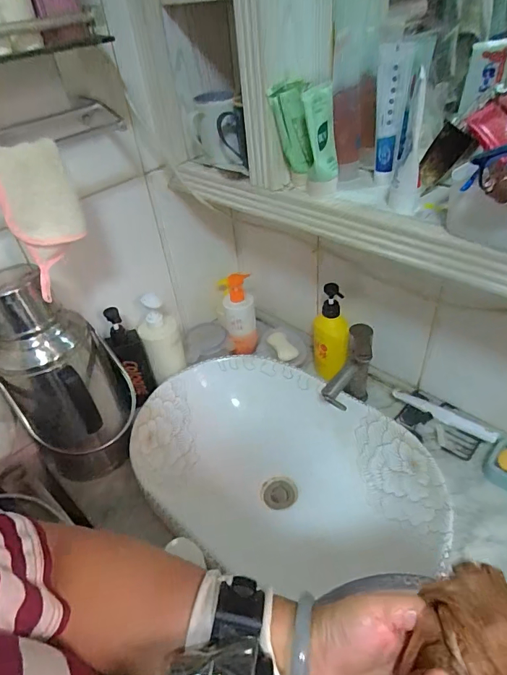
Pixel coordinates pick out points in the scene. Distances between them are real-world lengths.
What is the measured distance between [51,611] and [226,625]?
12.2cm

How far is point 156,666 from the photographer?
1.000 feet

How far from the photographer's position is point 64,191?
0.547m

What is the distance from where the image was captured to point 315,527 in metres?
0.770

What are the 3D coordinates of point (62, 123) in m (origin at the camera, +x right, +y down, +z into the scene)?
(-0.278, -0.312, 0.622)

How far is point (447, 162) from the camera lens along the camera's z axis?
1.771 ft

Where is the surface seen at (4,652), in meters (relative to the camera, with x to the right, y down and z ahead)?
(-0.140, 0.178, 0.240)

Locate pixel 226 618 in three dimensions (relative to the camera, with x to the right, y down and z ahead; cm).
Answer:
(-2.0, 21.0, 31.7)

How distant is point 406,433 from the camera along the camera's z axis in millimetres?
759

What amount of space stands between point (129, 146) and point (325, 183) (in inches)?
13.91

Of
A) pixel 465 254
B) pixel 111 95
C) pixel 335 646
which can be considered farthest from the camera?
pixel 111 95

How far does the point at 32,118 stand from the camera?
576 mm

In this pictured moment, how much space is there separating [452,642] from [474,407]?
580 mm

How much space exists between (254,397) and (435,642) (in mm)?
646

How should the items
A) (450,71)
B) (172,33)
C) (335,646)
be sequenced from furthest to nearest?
(450,71) > (172,33) > (335,646)

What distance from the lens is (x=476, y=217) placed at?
44.2 centimetres

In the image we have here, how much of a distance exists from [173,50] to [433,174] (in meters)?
0.538

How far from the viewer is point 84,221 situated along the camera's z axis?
550mm

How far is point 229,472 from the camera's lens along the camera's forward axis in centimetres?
85.8

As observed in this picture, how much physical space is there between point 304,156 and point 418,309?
0.332 meters

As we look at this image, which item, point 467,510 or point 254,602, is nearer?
point 254,602

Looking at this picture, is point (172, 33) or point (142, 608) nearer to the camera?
point (142, 608)

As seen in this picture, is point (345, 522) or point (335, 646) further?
point (345, 522)
